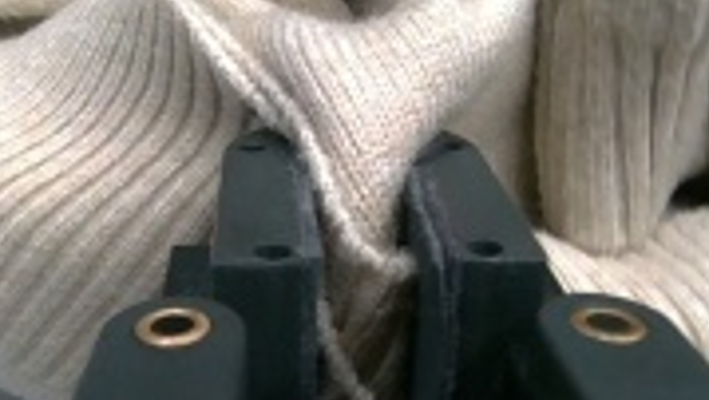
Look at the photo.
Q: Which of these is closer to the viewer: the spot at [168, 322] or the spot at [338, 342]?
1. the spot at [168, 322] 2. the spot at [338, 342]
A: 1
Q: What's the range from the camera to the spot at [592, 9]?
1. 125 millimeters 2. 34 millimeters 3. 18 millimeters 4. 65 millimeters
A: 1
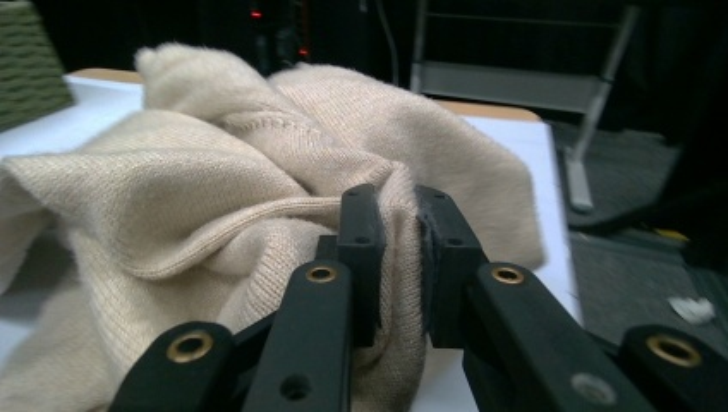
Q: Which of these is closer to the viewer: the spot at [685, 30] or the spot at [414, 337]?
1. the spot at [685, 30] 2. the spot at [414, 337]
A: 2
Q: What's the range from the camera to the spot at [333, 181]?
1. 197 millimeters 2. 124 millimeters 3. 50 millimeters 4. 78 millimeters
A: 2
